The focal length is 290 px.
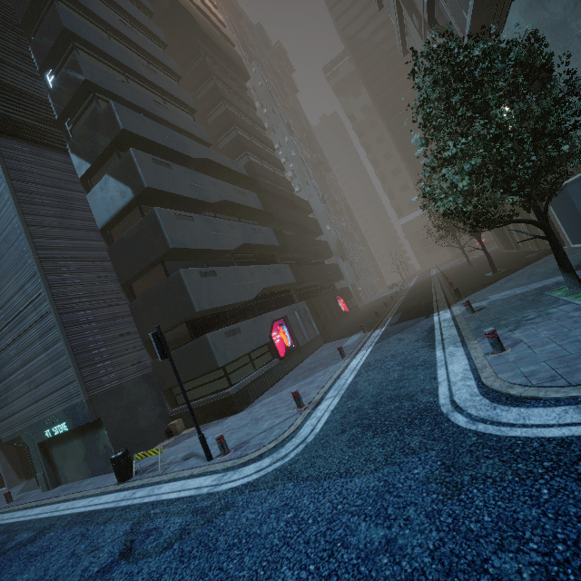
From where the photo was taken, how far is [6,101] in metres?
13.3

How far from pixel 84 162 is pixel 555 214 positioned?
24828 mm

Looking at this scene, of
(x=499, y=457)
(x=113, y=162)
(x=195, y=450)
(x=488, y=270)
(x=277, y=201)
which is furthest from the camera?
(x=277, y=201)

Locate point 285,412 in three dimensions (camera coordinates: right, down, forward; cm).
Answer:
(-16, 387, 920)

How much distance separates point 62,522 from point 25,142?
15.4m

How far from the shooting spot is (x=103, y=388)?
38.6ft

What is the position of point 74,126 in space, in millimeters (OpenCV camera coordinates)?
(-11365, -8637, 15312)

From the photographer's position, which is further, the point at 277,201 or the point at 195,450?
the point at 277,201

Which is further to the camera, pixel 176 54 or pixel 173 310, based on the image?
pixel 176 54

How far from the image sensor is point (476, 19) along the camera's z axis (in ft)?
44.4

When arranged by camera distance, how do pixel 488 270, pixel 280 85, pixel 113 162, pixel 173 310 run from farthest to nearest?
1. pixel 280 85
2. pixel 488 270
3. pixel 113 162
4. pixel 173 310

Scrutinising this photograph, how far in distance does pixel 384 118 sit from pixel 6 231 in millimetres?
73245

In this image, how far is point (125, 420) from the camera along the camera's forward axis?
12.0m

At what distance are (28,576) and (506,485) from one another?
923 cm

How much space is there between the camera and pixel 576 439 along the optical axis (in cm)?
343

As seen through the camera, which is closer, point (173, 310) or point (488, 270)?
point (173, 310)

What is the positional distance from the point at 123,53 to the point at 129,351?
17534 millimetres

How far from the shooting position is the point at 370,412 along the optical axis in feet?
21.7

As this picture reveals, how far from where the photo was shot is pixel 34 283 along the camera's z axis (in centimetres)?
1195

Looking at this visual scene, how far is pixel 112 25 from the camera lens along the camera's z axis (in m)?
17.5

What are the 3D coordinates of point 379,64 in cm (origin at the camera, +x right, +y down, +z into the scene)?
(2001, -5068, 6500)

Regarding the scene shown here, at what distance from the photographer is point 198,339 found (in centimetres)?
1241

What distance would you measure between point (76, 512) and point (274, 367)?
882cm
